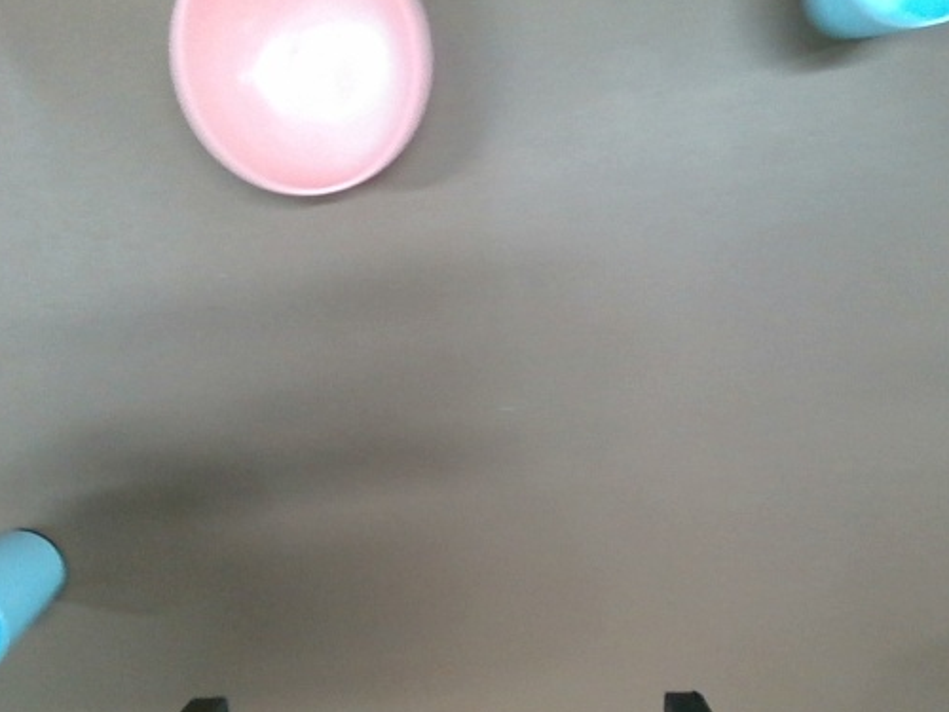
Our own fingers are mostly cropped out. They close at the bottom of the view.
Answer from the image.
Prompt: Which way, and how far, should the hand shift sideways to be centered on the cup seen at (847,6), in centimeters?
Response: Around 19.3 cm to the right.

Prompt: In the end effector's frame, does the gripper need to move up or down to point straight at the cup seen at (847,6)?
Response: To aim directly at the cup seen at (847,6), the end effector must shift, in its own frame, up.

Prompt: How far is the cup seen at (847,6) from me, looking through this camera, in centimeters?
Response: The cup seen at (847,6) sits about 37.6 cm away.

